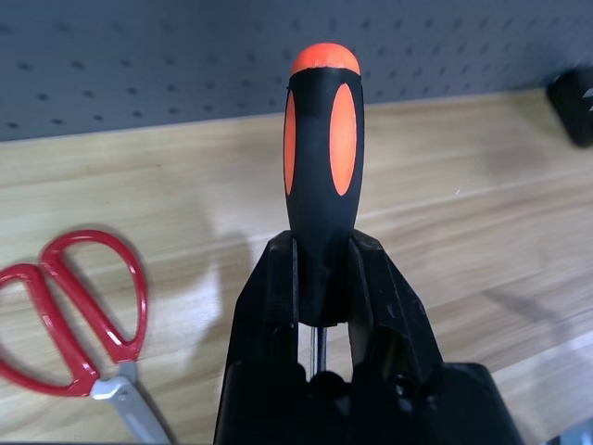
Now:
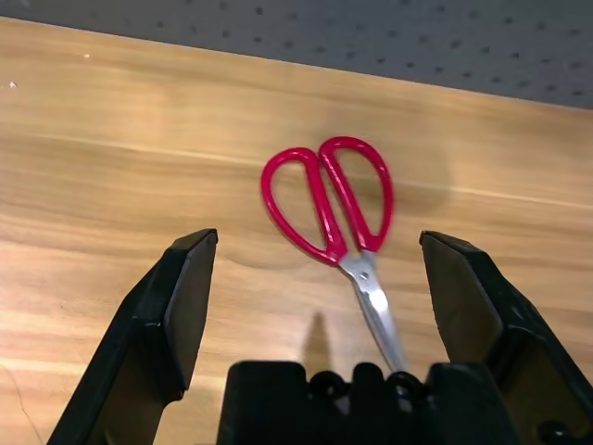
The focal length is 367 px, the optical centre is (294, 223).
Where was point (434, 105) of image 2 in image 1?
[180, 153]
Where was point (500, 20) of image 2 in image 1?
[202, 64]
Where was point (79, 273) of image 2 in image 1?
out of view
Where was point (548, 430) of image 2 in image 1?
on the gripper
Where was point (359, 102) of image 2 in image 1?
[88, 176]
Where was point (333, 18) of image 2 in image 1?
out of view
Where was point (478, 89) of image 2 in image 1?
[226, 122]
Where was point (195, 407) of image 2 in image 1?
out of view
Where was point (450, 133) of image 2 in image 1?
[203, 182]
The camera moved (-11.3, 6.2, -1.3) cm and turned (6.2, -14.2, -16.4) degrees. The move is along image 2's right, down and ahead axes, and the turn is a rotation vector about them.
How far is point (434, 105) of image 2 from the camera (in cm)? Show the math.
In image 1: (180, 153)
Lens distortion: small
Corrected for the turn = (180, 153) rotated by (-6.2, 14.2, 16.4) degrees = (292, 180)
Shift in x = 292 − 434 = -142 px
Pixels from centre = 292 − 294 = -2 px
Depth = (focal length × move right − pixels from centre × move ahead) / shift = (367 × (-11.3) − (-2) × (-1.3)) / (-142) = (-4147.1 − 2.6) / (-142) = -4149.7 / (-142) = 29.2 cm
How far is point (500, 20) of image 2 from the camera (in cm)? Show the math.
In image 1: (202, 64)
Lens distortion: small
Corrected for the turn = (202, 64) rotated by (-6.2, 14.2, 16.4) degrees = (336, 105)
Shift in x = 336 − 500 = -164 px
Pixels from centre = 336 − 294 = 42 px
Depth = (focal length × move right − pixels from centre × move ahead) / shift = (367 × (-11.3) − 42 × (-1.3)) / (-164) = (-4147.1 − (-54.6)) / (-164) = -4092.5 / (-164) = 25.0 cm
